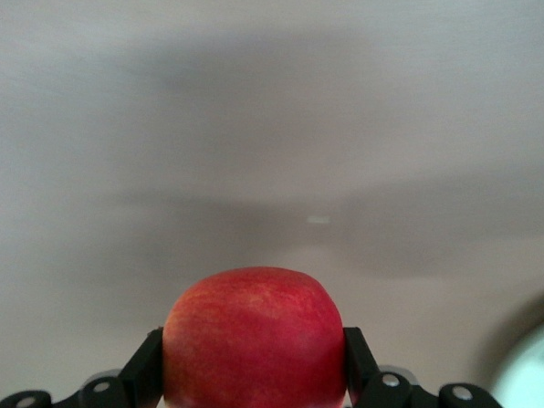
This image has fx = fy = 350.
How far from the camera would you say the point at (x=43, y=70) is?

Somewhere near 236 millimetres.

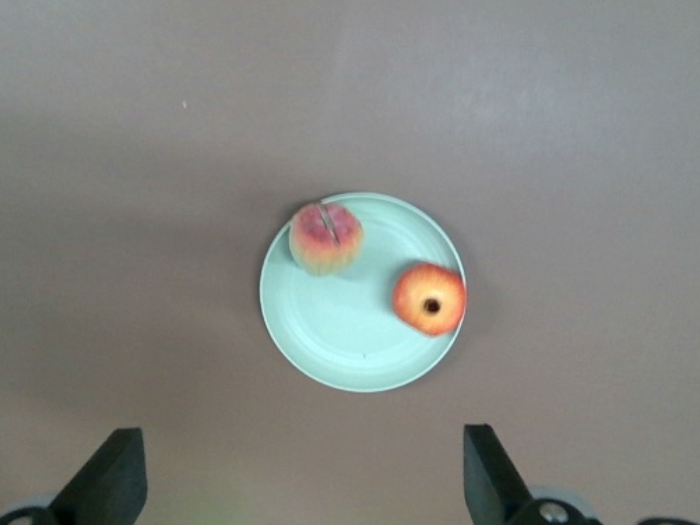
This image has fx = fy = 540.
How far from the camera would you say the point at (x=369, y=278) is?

Somewhere near 604 millimetres.

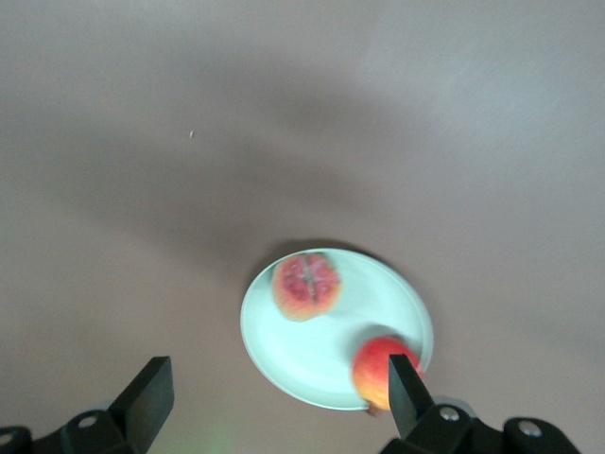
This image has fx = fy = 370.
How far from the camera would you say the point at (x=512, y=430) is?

Somewhere near 95 millimetres.

